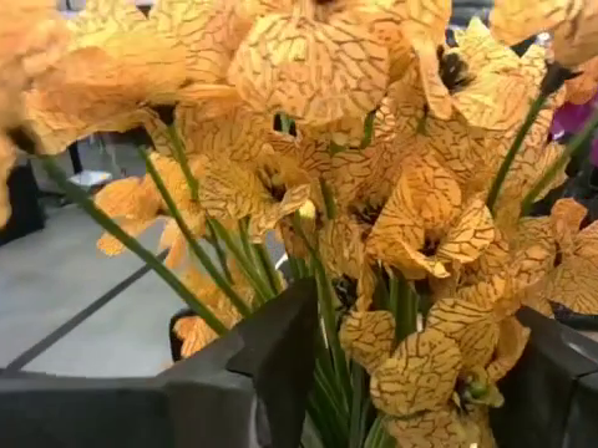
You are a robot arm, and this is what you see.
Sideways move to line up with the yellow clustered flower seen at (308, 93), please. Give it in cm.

Left by 2 cm.

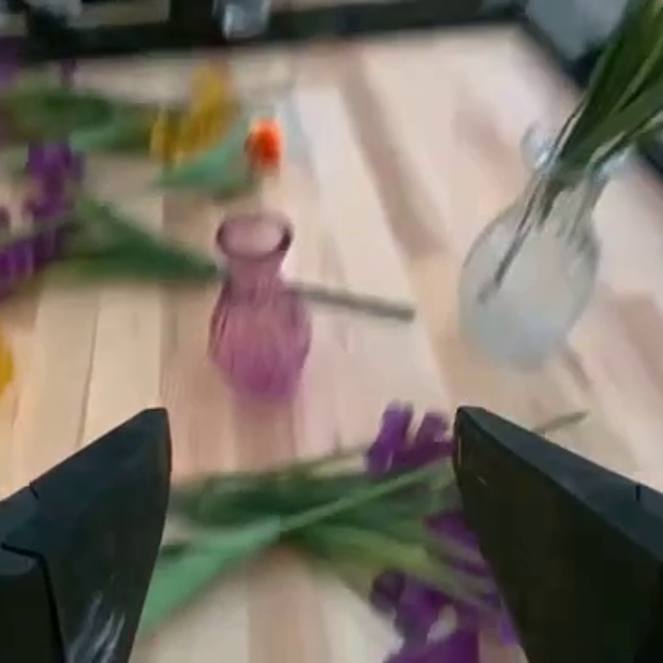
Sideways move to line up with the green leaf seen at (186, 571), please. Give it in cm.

Left by 4 cm.

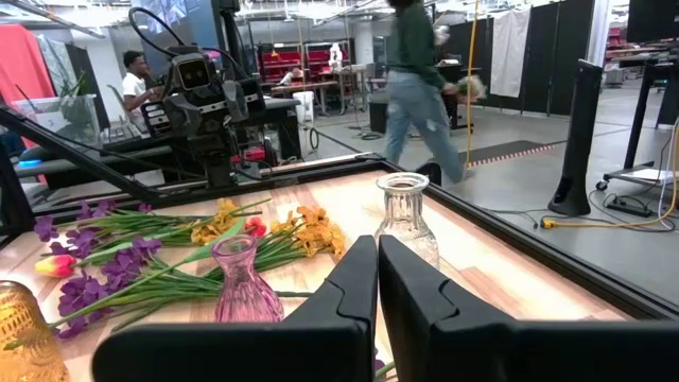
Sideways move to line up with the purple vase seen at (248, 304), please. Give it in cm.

Left by 9 cm.

